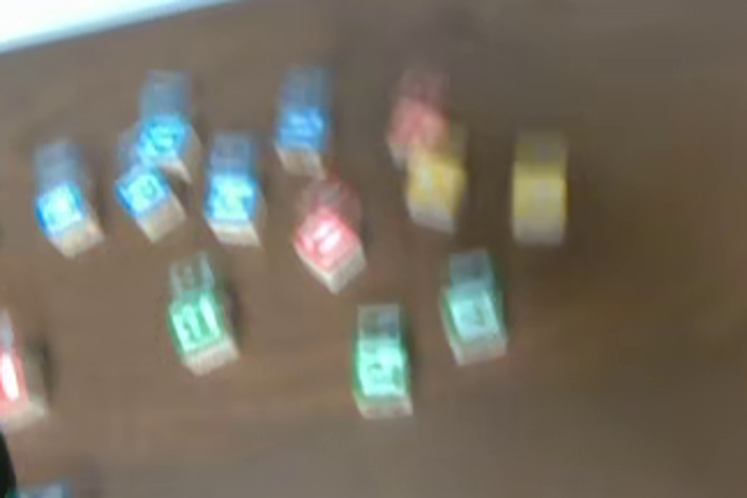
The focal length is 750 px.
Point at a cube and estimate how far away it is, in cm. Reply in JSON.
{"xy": [383, 365], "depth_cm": 40.9}
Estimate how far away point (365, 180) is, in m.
0.505
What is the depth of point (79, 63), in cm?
59.0
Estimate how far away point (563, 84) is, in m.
0.526
